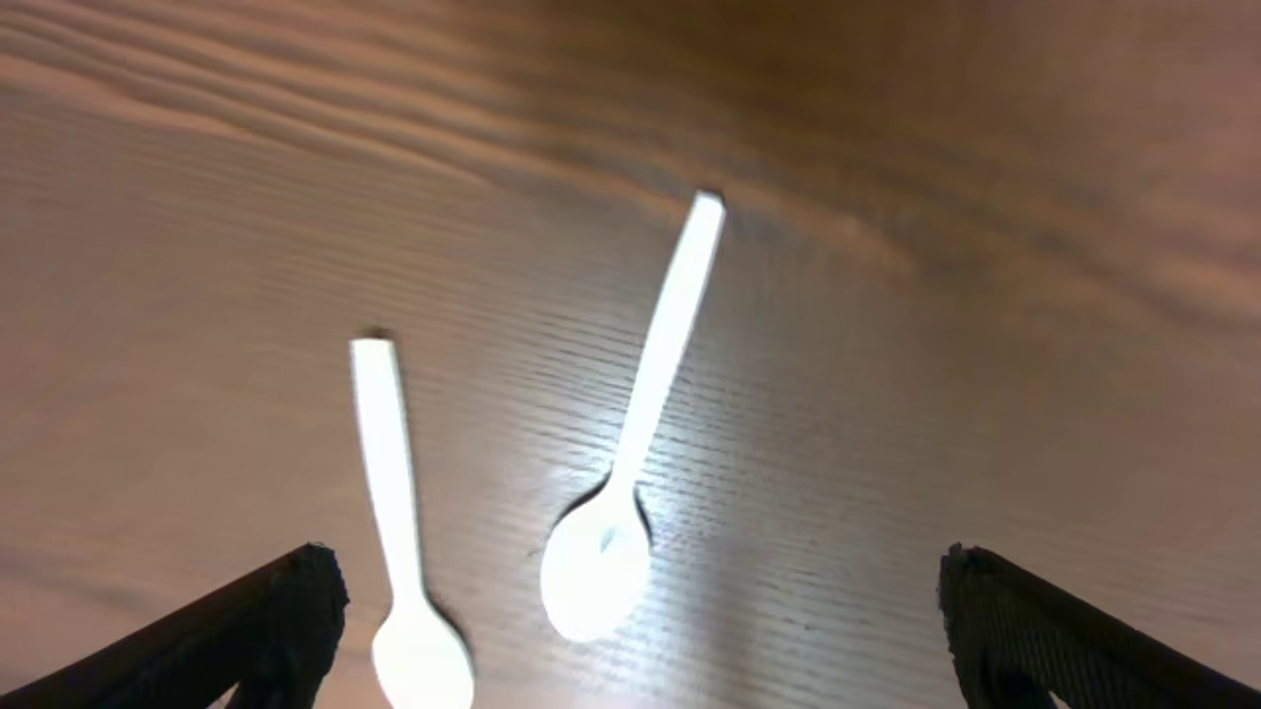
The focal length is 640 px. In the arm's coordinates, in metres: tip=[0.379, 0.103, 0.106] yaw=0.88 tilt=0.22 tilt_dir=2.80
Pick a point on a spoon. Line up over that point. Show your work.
Spoon: at (594, 574)
Going straight down, the gripper lands at: (659, 370)
Gap right in the picture ≈ -0.022 m
Gap up in the picture ≈ -0.075 m
Picture right, in the arm's axes = (cos(yaw), sin(yaw)) = (cos(0.88), sin(0.88)) = (0.637, 0.771)
Picture up, in the arm's axes = (-sin(yaw), cos(yaw)) = (-0.771, 0.637)
Move = gap right × picture right + gap up × picture up = -0.022 × (0.637, 0.771) + (-0.075) × (-0.771, 0.637) = (0.044, -0.065) m
Goal = tip + move = (0.379, 0.103) + (0.044, -0.065) = (0.423, 0.038) m
Length of the move = √(0.044² + (-0.065)²) = 0.078 m
Lined up before moving (within 0.02 m)? 0.078 ≥ 0.02, so no
